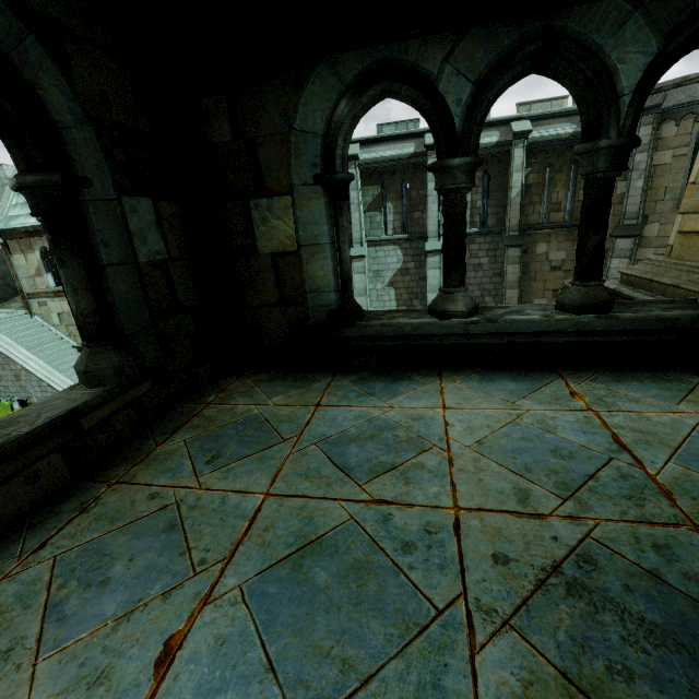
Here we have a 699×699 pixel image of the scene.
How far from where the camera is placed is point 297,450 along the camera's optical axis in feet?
6.52

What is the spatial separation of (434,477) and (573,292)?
1918 millimetres

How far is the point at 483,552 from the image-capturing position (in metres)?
1.29

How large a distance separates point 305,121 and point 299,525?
8.51 feet

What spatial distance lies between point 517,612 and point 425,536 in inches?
14.6

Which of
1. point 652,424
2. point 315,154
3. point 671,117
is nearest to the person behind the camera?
point 652,424

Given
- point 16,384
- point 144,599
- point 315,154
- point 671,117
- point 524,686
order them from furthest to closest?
1. point 16,384
2. point 671,117
3. point 315,154
4. point 144,599
5. point 524,686

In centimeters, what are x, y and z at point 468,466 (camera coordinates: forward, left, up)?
(173, -59, -58)

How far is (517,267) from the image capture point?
1633 centimetres

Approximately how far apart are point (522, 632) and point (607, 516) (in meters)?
0.65

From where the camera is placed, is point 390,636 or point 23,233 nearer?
point 390,636

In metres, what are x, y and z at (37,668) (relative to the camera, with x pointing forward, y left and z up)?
(1.05, 0.93, -0.96)

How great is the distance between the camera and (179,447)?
6.97 feet

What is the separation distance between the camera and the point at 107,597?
1243 mm

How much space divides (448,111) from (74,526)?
3117 millimetres

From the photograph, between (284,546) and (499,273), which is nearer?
(284,546)

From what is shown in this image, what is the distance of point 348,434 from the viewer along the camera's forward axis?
2.10 meters

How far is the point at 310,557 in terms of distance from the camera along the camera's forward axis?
133 cm

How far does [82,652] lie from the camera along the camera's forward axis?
3.54 feet

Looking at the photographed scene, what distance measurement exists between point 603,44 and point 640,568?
2734 mm

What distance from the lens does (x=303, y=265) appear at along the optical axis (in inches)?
113

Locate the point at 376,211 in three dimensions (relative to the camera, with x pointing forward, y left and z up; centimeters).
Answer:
(1734, -133, 686)

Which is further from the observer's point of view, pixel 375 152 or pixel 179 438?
pixel 375 152
